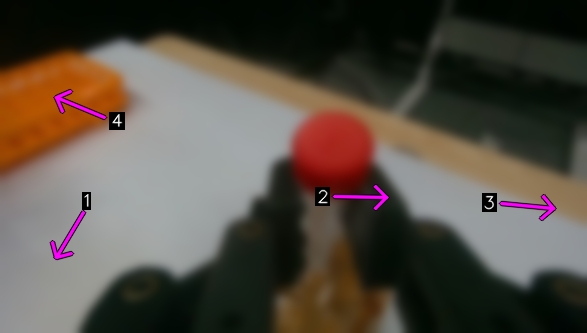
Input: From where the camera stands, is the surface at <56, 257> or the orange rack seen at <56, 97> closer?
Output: the surface at <56, 257>
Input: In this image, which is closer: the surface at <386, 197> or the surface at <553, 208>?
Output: the surface at <386, 197>
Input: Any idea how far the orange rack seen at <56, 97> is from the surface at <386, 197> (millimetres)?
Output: approx. 409 mm
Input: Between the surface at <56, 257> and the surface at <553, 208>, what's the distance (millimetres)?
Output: approx. 497 mm
